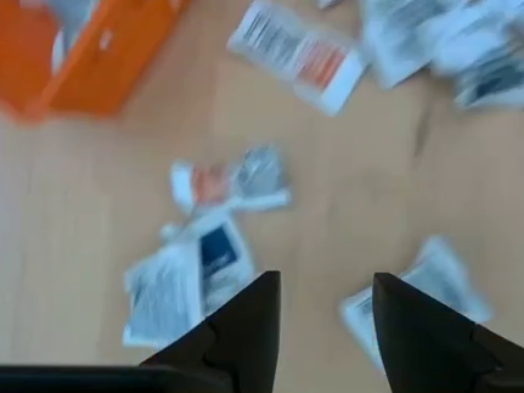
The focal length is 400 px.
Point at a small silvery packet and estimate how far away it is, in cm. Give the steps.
Position in the image: (246, 184)
Edge pixels: (173, 196), (285, 173)
Size in pixels = sqrt((285 - 173)^2 + (196 - 173)^2) = 114 px
True size ≈ 5.5 cm
Distance = focal length * true size / size in pixels = 400 * 5.5 / 114 = 19.3 cm
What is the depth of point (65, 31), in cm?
19.1
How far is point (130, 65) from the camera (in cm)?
18.3
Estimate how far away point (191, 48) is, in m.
0.19
